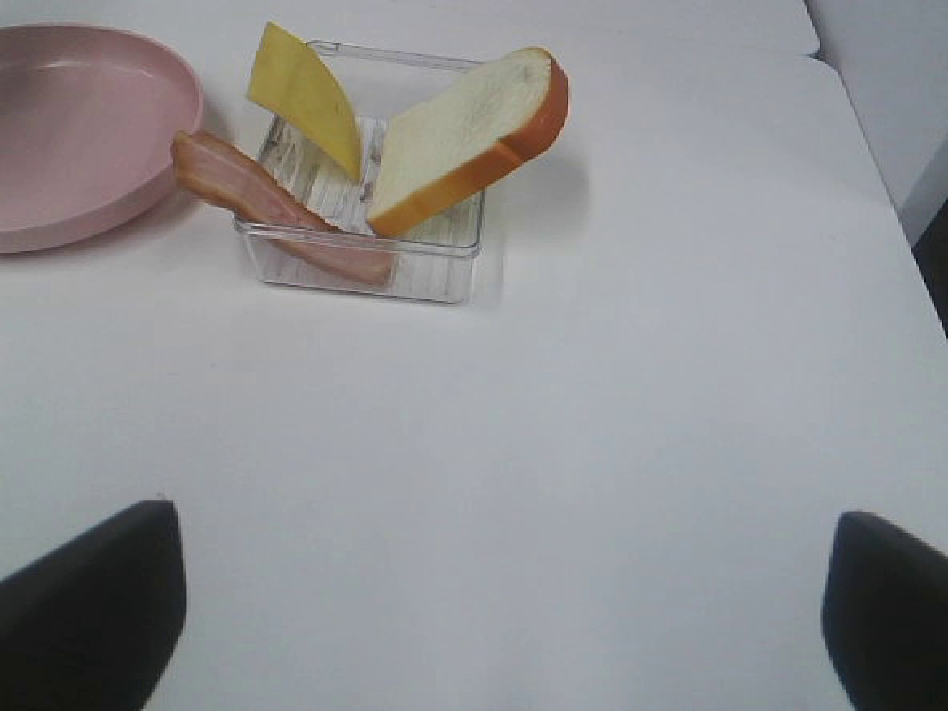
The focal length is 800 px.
When the bread slice at [460, 140] and the yellow cheese slice at [293, 84] are slid together sideways, which edge of the bread slice at [460, 140] makes contact, left or right?
A: left
B: right
Answer: A: left
Would the bread slice at [460, 140] have to move rightward in the image to sit directly above or below the yellow cheese slice at [293, 84]?
A: yes
B: no
Answer: B: no
